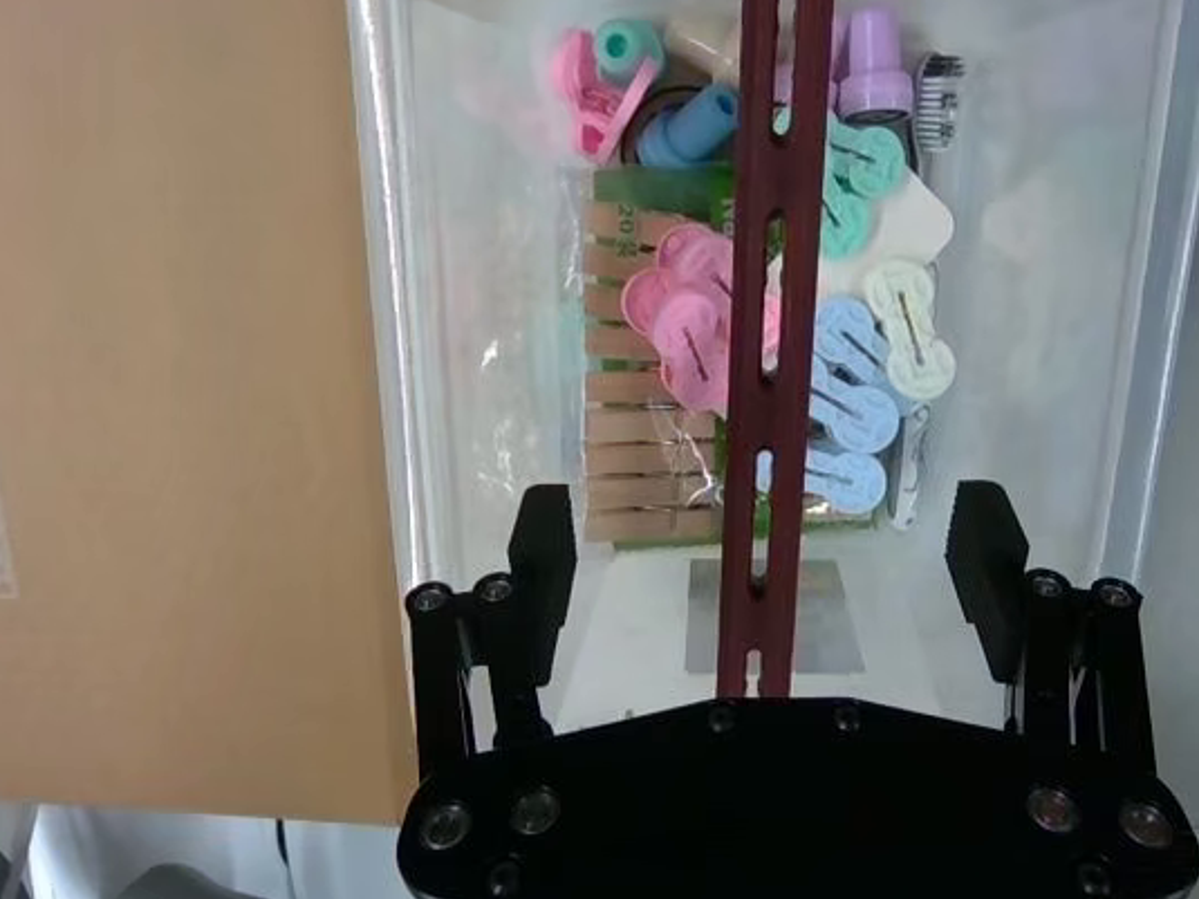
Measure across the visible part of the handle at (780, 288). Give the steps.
True size ≈ 1.8 cm
Edges: (732, 286), (817, 291)
Size in pixels = sqrt((817 - 732)^2 + (291 - 286)^2) = 85 px
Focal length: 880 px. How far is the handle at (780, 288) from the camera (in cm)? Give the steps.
Distance = focal length * true size / size in pixels = 880 * 1.8 / 85 = 18.6 cm
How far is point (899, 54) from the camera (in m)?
0.321
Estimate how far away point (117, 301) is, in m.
0.417
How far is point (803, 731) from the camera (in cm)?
11.9
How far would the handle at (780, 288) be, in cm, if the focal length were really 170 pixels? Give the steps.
Distance = focal length * true size / size in pixels = 170 * 1.8 / 85 = 3.6 cm
